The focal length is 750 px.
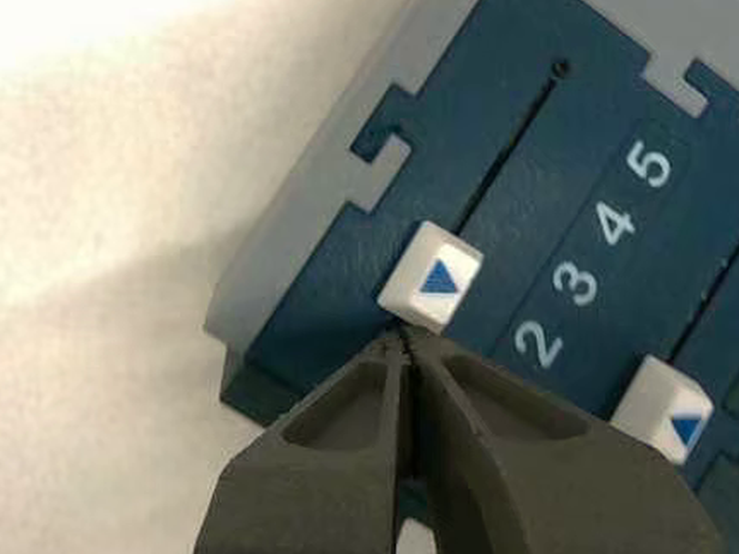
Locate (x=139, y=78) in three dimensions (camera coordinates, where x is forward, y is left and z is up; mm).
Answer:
(222, 70, 61)

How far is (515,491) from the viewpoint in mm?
79

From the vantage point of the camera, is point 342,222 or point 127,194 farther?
point 127,194

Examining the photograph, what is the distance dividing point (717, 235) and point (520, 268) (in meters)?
0.05

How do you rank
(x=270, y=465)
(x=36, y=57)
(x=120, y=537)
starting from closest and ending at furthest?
(x=270, y=465)
(x=36, y=57)
(x=120, y=537)

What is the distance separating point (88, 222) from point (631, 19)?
0.16 metres

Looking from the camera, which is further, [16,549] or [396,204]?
[16,549]

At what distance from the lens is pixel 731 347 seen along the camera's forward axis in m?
0.17

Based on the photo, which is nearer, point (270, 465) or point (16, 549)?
point (270, 465)

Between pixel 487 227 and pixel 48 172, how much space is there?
0.460 ft

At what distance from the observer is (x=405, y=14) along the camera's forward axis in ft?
0.49

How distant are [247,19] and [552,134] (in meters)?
0.12

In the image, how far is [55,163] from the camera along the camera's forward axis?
0.725 feet

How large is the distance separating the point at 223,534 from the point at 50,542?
0.19m

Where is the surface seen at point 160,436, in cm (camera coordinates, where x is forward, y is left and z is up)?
(23.5, 6.6, -5.0)

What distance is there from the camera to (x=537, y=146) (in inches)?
6.08

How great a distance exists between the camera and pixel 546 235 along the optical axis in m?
0.16

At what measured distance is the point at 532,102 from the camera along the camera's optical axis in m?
0.15

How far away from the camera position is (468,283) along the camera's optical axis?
149mm

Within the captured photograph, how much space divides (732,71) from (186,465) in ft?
0.62

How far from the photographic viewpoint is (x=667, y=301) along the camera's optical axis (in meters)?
0.16

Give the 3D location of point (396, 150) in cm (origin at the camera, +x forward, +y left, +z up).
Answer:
(15.0, -0.5, 2.6)

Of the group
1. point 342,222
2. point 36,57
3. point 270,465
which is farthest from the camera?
point 36,57
